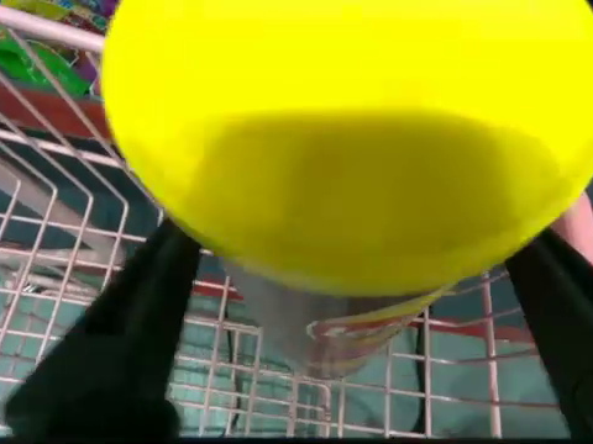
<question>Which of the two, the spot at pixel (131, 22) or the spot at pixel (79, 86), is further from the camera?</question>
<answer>The spot at pixel (79, 86) is further away.</answer>
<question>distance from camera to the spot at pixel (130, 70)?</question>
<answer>Maybe 63 mm.</answer>
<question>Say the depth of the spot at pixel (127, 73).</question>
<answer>It's 63 mm away.</answer>
